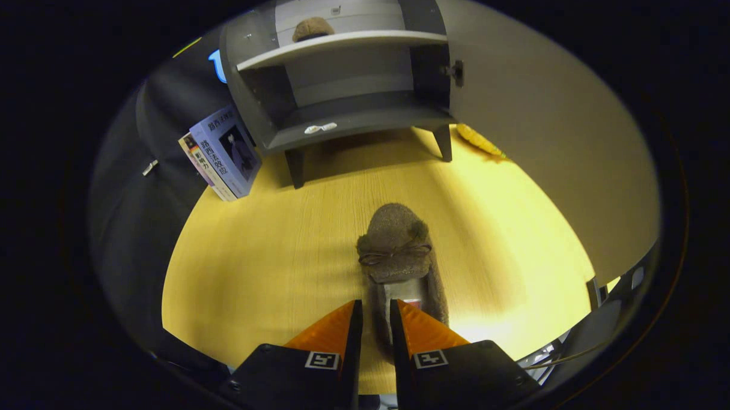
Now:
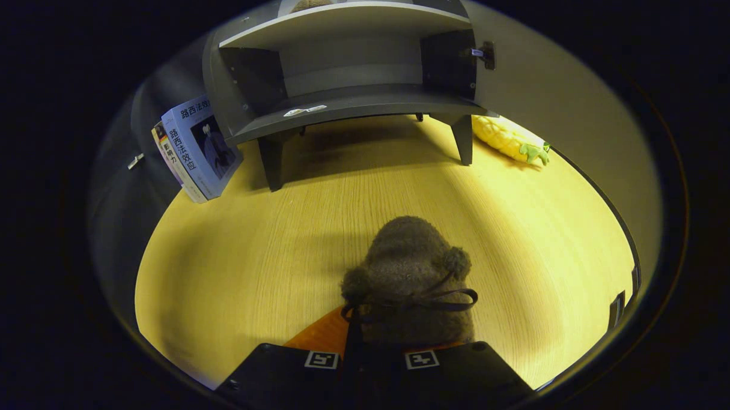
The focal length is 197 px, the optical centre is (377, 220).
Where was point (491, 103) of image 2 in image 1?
[461, 115]
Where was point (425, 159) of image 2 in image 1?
[415, 158]
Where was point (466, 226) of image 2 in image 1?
[443, 210]
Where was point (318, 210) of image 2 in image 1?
[335, 202]
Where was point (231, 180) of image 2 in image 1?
[256, 180]
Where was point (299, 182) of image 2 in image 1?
[317, 181]
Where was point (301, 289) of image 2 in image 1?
[327, 256]
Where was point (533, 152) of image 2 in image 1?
hidden
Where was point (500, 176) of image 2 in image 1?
[476, 170]
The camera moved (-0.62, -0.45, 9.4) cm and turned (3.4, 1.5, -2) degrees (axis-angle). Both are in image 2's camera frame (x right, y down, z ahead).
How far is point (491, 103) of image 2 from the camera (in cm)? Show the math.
Match in image 1: (461, 115)
Lens distortion: too large to triangulate
Depth ≈ 17.0 cm
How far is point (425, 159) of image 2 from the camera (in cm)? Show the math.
Match in image 1: (415, 158)
Lens distortion: too large to triangulate
Depth ≈ 30.9 cm
